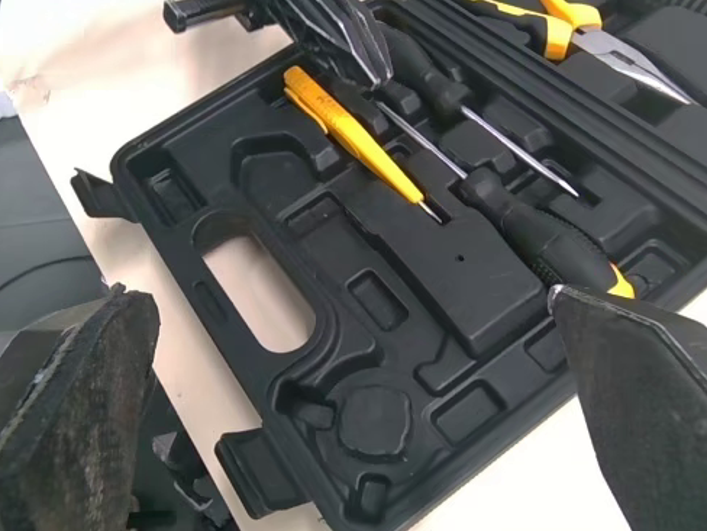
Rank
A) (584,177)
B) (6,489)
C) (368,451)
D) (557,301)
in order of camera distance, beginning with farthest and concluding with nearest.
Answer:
(584,177) → (368,451) → (557,301) → (6,489)

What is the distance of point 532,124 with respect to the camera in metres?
0.274

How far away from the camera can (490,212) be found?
254 mm

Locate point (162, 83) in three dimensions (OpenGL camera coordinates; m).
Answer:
(-0.124, 0.118, -0.359)

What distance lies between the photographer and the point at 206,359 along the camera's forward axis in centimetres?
25.3

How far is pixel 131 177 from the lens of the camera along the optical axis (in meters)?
0.286

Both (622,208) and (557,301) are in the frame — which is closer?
(557,301)

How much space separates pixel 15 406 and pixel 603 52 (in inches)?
11.83

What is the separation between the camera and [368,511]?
7.97 inches

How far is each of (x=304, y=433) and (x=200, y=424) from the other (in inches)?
1.98

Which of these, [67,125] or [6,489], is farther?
[67,125]

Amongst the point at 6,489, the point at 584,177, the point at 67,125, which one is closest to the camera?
the point at 6,489

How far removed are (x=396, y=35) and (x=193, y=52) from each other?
0.476 feet

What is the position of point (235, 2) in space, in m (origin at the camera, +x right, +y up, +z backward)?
(-0.056, 0.124, -0.262)

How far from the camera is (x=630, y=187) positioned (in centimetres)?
24.7

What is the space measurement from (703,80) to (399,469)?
0.219 metres

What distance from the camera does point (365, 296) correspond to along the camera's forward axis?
9.96 inches

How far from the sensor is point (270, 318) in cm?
25.8

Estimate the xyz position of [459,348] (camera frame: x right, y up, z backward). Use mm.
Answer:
(42, -33, -231)

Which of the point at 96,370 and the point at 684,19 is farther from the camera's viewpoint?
the point at 684,19

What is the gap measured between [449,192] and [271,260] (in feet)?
0.295

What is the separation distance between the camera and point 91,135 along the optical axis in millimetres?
343

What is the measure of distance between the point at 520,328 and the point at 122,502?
18.2cm
